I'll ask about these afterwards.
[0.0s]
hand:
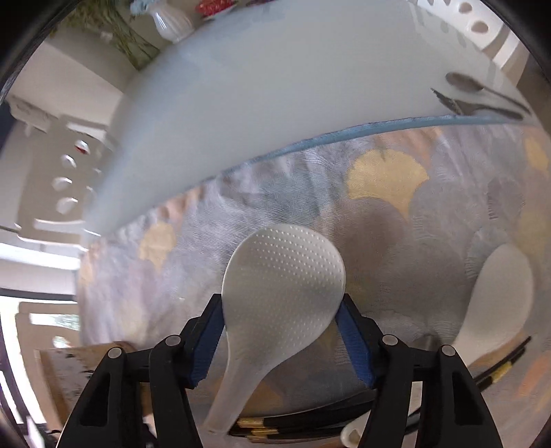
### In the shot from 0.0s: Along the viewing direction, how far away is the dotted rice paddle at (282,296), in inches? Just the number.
4.2

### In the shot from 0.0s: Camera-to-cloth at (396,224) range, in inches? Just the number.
4.7

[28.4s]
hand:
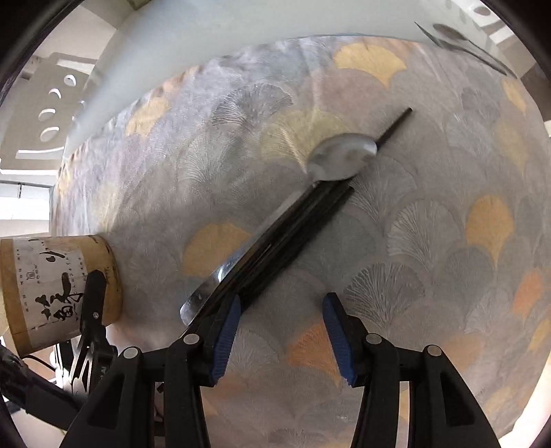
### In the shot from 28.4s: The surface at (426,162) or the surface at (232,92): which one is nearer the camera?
surface at (426,162)

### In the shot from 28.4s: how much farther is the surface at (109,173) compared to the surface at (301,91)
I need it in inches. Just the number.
1.6

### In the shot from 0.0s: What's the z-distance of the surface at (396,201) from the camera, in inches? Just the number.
4.8

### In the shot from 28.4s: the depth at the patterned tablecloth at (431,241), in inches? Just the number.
3.9

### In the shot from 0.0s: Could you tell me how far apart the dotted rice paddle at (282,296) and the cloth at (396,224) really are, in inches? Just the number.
3.3

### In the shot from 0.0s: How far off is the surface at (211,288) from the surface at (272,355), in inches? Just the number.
3.1

